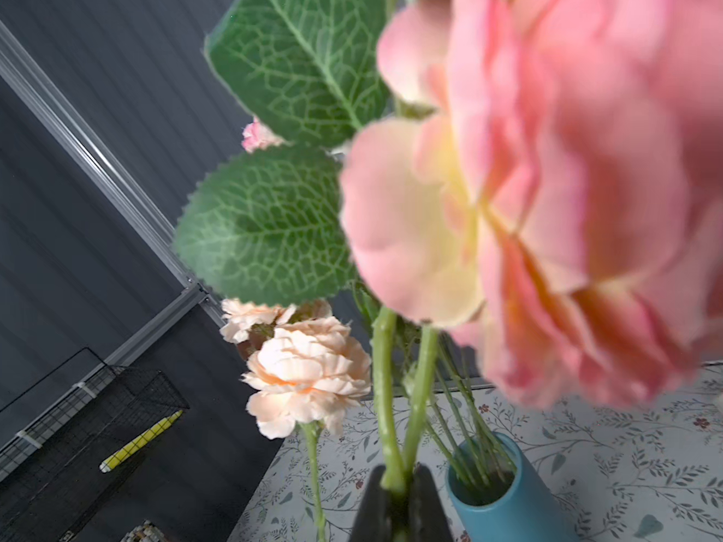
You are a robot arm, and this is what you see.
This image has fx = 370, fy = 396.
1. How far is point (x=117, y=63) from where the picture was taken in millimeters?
667 millimeters, roughly.
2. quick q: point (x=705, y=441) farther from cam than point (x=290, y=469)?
No
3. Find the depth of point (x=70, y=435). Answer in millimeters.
664 millimeters from the camera.
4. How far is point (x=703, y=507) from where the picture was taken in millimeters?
349 millimeters from the camera.
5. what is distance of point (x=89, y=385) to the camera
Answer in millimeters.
I'd estimate 692 millimeters.
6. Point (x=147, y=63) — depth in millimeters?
About 638 millimeters from the camera.
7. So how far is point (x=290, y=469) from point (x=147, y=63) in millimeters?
approx 749 millimeters
